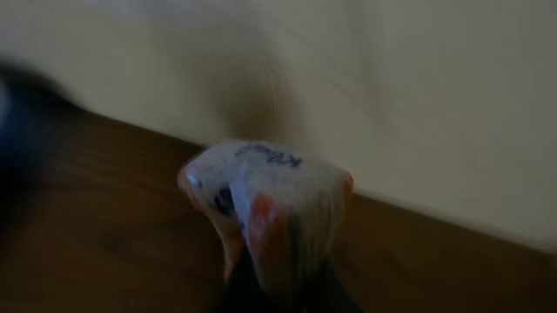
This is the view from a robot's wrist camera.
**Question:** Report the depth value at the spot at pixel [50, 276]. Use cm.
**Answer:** about 20.1 cm

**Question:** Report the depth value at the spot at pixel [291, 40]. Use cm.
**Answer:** about 18.0 cm

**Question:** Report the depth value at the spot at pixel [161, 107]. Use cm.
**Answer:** about 24.7 cm

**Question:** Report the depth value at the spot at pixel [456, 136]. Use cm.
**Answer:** about 25.2 cm

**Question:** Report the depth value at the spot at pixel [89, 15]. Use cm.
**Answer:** about 17.4 cm

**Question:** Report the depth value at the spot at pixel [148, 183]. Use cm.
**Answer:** about 25.8 cm

